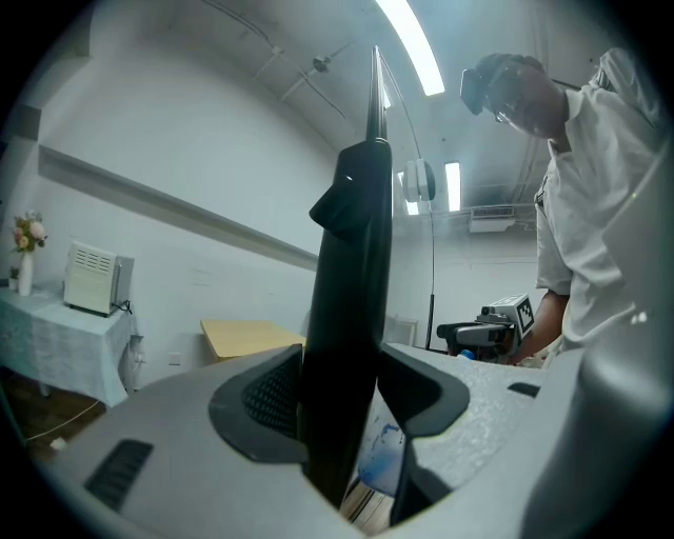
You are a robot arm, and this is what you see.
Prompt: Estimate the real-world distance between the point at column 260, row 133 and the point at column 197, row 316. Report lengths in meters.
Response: 1.74

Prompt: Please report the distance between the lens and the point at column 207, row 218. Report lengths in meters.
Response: 1.00

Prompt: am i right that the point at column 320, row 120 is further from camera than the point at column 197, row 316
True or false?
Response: True.

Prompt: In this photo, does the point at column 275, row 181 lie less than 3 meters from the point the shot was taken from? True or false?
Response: True.

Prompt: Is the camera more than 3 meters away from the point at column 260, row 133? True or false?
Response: False.

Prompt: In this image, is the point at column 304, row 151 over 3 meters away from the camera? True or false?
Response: False.

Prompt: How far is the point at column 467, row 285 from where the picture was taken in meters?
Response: 3.19

